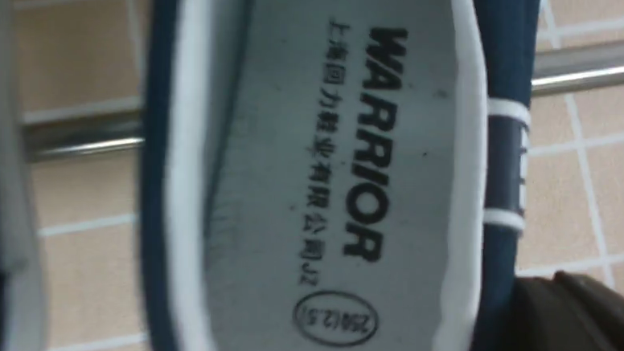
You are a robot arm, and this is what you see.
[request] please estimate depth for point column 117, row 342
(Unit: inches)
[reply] About 9.5 inches.
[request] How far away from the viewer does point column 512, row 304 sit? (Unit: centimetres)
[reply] About 10.9 centimetres.
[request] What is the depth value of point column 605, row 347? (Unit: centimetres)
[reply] About 9.9 centimetres.
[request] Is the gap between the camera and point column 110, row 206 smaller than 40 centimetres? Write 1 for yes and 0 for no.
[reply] 1
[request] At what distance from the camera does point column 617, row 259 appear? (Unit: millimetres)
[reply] About 254 millimetres.
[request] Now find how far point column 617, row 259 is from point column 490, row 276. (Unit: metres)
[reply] About 0.170 metres.
